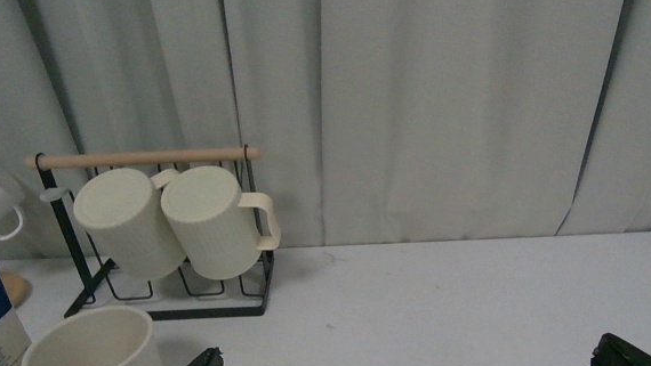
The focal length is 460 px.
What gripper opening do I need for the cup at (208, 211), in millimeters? ~93 mm
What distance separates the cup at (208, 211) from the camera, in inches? ~16.6 in
